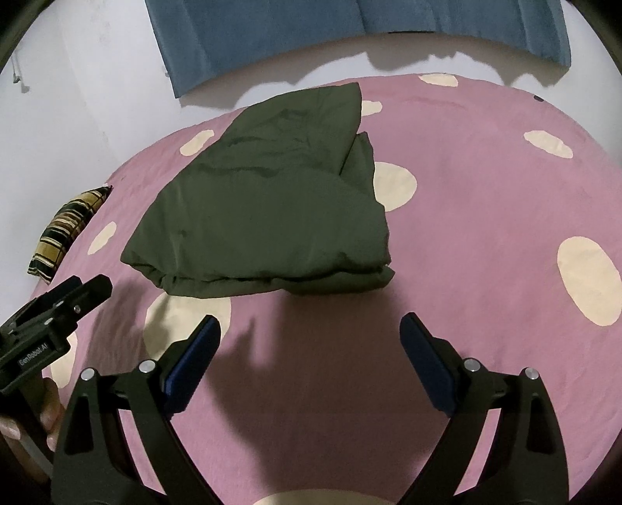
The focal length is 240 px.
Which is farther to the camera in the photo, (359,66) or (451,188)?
(359,66)

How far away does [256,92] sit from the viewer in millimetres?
665

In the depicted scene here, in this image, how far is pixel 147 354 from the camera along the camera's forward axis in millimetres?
172

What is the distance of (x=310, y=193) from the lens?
156 millimetres

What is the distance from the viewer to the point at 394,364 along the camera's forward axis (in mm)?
120

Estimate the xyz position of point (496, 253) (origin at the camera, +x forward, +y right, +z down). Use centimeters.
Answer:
(13.3, 13.1, 0.2)

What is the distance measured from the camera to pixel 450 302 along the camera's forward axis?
0.420ft

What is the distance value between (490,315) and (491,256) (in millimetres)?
44

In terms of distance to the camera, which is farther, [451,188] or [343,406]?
[451,188]

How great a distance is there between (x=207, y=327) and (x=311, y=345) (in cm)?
7.1

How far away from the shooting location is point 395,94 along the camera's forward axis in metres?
0.30

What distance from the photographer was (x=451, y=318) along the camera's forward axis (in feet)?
0.40

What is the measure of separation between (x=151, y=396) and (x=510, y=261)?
0.21 m

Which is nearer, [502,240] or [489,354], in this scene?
[489,354]

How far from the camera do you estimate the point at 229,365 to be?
5.77 inches

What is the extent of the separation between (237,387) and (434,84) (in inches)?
19.81

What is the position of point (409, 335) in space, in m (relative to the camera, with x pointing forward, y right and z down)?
(0.095, 0.043, 0.037)
